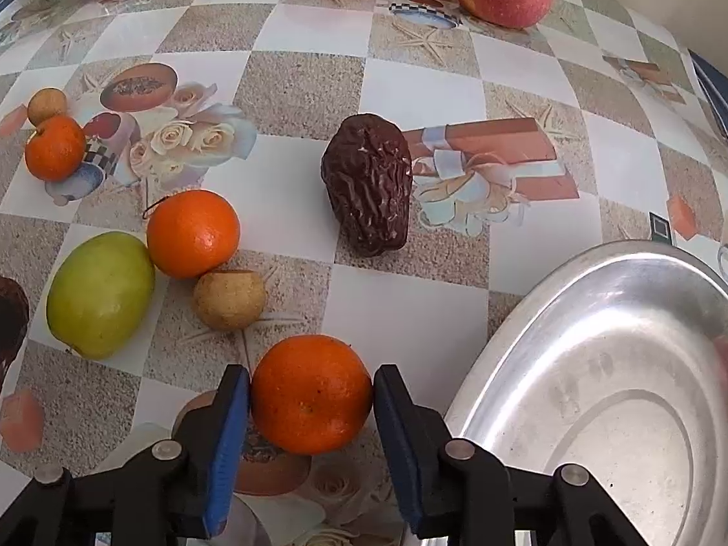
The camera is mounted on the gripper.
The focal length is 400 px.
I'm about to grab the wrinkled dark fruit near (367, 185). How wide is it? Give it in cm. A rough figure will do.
3 centimetres.
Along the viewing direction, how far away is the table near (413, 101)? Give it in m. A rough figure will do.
0.19 metres.
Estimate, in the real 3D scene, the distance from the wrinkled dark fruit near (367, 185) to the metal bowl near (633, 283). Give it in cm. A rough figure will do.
13 centimetres.
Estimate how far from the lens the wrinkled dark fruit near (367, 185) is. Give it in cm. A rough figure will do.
15 centimetres.
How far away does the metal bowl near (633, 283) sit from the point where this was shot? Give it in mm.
132 millimetres.
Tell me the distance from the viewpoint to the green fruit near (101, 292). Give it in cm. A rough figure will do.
13 centimetres.
